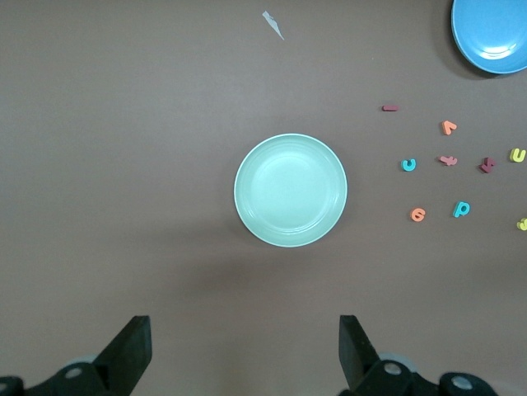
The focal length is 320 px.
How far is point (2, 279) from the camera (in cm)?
55.8
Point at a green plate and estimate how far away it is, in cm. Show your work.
Pixel: (291, 190)
Opposite edges: (234, 190), (347, 190)
Apparent size = 347 - 234 = 113 px
True size ≈ 19.7 cm
Distance from the camera = focal length * true size / apparent size = 320 * 19.7 / 113 = 55.8 cm
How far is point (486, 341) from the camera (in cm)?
66.0
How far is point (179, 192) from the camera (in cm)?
56.2
